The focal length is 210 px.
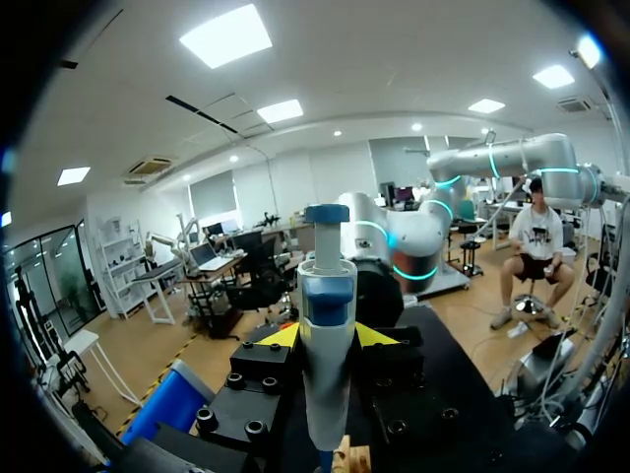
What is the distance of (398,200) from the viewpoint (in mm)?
4926

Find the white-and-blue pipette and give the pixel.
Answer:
(325, 297)

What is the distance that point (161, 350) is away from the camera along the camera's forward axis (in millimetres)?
1661

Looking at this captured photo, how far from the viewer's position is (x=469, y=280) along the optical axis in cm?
196.1

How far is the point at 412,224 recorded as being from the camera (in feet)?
1.093

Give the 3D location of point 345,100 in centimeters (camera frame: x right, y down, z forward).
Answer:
(29.8, -219.2, 257.2)

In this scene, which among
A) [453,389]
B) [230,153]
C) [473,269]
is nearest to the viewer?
[453,389]

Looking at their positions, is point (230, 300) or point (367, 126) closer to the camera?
point (230, 300)

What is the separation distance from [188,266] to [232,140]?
243.0cm

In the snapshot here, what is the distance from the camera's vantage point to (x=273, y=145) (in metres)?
4.012

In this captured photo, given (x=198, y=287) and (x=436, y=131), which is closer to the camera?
(x=198, y=287)

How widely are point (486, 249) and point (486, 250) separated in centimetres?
7.9

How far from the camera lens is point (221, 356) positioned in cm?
162.6

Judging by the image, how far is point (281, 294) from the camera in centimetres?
180.4

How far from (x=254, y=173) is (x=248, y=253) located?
3.605 meters

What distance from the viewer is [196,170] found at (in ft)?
13.187

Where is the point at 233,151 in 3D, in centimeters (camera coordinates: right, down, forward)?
(-182.5, -190.0, 359.2)

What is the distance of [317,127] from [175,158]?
9.199 feet
